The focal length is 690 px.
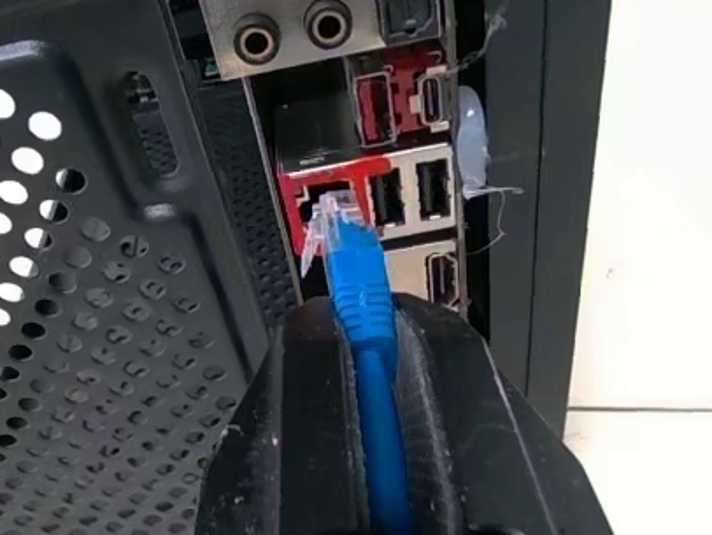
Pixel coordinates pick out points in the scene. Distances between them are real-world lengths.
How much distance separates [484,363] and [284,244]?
6.4cm

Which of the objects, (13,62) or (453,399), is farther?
(13,62)

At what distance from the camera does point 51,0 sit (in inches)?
3.77

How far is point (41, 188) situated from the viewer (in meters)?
0.113

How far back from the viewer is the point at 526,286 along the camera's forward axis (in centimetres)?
14.8

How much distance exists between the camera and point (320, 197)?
0.125 meters

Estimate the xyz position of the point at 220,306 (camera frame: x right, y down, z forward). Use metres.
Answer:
(-0.028, 0.008, 0.138)

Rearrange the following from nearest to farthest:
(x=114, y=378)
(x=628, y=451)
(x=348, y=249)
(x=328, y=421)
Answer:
1. (x=328, y=421)
2. (x=348, y=249)
3. (x=114, y=378)
4. (x=628, y=451)

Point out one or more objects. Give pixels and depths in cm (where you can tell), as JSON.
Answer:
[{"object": "cable", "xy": [365, 360]}, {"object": "red-framed port", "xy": [314, 193], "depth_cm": 12.6}]

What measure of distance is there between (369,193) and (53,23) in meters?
0.060

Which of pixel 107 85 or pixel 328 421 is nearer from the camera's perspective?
pixel 328 421

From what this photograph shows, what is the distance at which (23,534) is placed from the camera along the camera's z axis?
0.177 metres

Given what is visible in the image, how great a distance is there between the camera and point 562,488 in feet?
0.210

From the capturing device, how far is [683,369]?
0.235 metres

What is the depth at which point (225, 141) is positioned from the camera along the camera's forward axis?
0.119 meters

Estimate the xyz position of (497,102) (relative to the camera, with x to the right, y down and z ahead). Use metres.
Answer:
(0.023, -0.027, 0.116)
